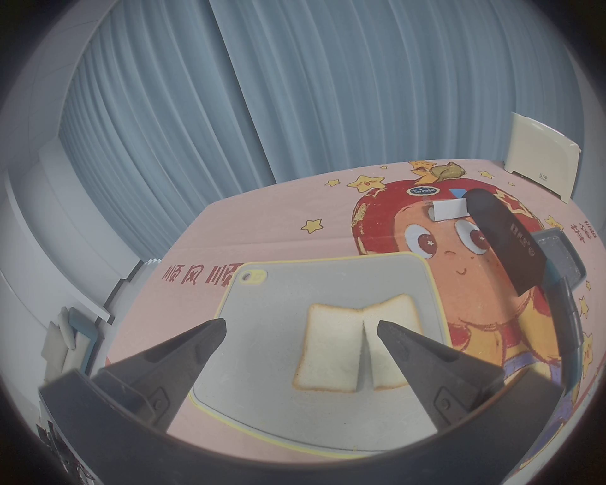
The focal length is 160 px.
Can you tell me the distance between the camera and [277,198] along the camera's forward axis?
1.289 feet

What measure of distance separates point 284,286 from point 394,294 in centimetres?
12.5

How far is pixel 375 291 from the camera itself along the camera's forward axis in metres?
0.157

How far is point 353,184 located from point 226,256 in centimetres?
30.1

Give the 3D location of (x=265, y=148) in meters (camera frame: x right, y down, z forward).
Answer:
(-0.200, -0.509, 0.812)

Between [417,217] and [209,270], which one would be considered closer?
[417,217]

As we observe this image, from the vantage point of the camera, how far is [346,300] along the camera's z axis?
0.160 meters

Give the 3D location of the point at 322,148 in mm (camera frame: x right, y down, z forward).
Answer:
(110, -510, 821)

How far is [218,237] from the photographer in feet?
1.126

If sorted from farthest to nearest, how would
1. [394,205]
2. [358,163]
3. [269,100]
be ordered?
[358,163], [269,100], [394,205]

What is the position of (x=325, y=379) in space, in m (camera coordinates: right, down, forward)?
(0.019, 0.111, 0.108)

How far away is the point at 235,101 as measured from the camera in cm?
65.3

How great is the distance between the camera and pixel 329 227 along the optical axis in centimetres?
25.8

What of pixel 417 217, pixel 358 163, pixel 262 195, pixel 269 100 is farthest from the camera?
pixel 358 163

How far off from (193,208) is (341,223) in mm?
1446

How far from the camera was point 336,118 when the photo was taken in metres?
0.690

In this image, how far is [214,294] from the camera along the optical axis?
8.73 inches

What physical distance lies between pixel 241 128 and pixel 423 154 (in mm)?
1022

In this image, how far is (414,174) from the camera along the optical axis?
30.9cm

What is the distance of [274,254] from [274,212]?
13.2 centimetres

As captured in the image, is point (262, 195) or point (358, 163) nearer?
point (262, 195)

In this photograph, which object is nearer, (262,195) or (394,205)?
(394,205)

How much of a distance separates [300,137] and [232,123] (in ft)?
1.281
